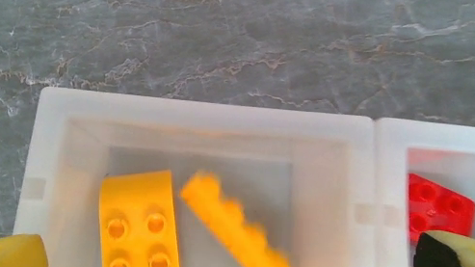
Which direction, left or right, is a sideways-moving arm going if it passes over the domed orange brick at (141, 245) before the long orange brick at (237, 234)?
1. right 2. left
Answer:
1.
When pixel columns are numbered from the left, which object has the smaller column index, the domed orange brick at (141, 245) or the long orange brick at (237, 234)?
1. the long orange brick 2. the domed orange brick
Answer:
2.
